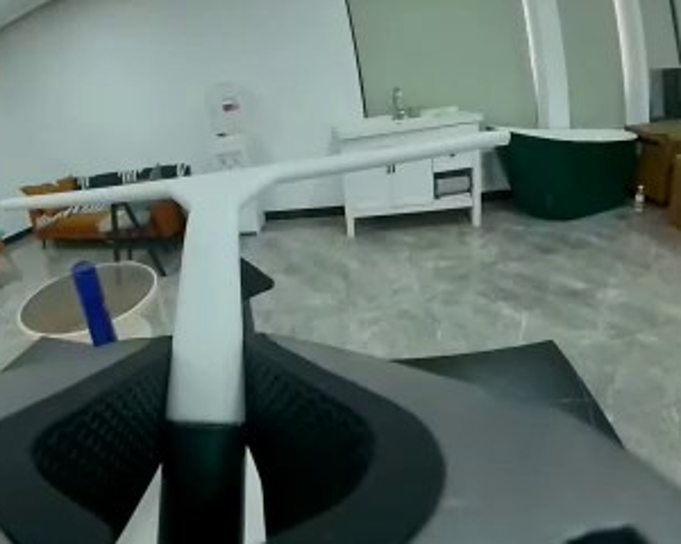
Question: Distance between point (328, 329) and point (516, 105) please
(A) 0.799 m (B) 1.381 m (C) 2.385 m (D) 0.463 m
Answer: (C) 2.385 m

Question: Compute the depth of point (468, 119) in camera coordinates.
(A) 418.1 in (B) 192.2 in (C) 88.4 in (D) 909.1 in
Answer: (C) 88.4 in

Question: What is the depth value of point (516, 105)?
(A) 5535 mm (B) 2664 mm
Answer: (B) 2664 mm

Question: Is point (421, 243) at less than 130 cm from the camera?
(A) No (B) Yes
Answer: (A) No

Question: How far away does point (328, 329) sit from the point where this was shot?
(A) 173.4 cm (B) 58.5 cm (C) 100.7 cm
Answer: (A) 173.4 cm

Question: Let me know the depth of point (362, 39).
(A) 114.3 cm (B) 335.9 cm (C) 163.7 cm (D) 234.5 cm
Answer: (D) 234.5 cm

